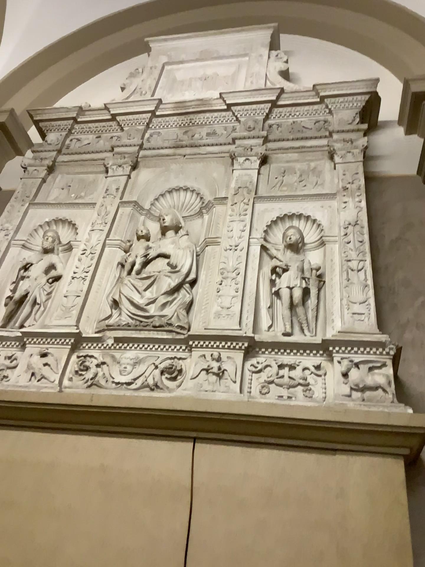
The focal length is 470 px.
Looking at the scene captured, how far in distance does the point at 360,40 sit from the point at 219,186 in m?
1.82

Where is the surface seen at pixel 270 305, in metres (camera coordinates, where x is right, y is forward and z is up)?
(0.26, 2.15, -0.11)

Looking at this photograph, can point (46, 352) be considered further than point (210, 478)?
Yes

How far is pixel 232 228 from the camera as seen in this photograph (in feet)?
7.99

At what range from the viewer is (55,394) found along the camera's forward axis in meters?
1.88

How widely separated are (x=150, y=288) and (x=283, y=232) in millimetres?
725

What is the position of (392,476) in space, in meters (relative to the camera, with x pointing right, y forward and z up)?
(0.59, 1.55, -0.64)

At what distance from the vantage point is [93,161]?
3.04m

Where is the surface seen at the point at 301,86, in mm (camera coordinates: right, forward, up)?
(577, 3109, 1288)

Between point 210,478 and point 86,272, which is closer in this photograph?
point 210,478

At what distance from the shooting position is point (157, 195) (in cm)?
278

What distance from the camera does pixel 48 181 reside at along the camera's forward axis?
2984 millimetres

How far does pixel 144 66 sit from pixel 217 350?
2569 millimetres

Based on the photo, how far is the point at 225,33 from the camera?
360cm

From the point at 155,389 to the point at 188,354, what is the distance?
20 cm

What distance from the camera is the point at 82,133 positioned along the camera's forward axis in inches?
126

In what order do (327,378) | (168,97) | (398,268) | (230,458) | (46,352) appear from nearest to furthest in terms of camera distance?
1. (230,458)
2. (327,378)
3. (46,352)
4. (398,268)
5. (168,97)

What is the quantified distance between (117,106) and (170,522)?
2637 millimetres

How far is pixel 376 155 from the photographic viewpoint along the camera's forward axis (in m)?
2.90

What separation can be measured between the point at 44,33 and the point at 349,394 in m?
3.66

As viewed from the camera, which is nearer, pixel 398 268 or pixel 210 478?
pixel 210 478

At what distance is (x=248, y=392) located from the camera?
6.00 feet

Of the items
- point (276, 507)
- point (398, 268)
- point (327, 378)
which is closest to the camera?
point (276, 507)
